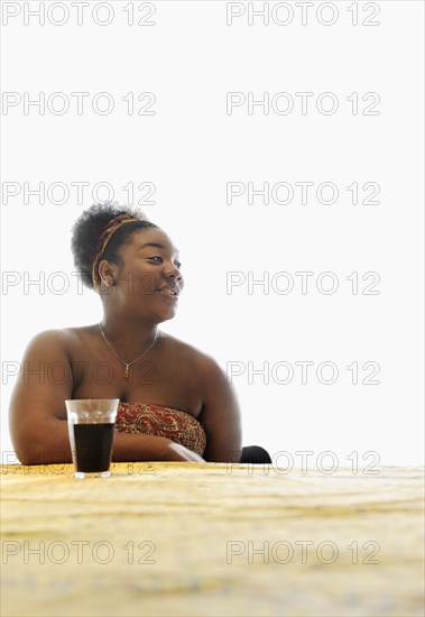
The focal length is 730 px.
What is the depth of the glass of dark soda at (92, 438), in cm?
85.0
